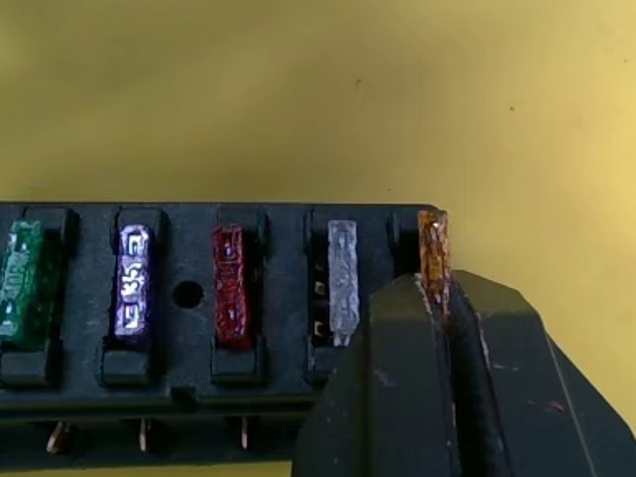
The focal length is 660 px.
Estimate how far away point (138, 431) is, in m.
0.115
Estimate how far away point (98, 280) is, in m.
0.110
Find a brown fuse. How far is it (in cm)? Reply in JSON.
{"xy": [434, 250], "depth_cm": 10.8}
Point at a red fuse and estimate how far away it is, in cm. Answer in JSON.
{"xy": [229, 240], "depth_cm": 11.0}
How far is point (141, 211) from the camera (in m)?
0.114
